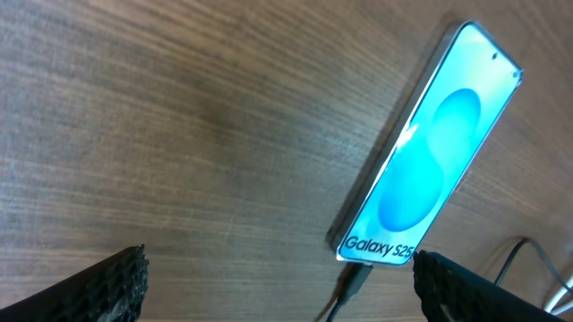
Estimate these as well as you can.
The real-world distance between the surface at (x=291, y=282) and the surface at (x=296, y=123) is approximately 9.9 cm.
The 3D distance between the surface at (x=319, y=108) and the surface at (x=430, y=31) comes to 7.0 cm.
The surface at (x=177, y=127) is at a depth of 11.2 cm.
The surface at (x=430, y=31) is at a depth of 14.4 cm.
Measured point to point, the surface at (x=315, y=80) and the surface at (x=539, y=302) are 52.1 cm apart.
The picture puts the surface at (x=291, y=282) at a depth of 17.5 cm.
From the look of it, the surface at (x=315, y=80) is 12.9 cm from the camera.
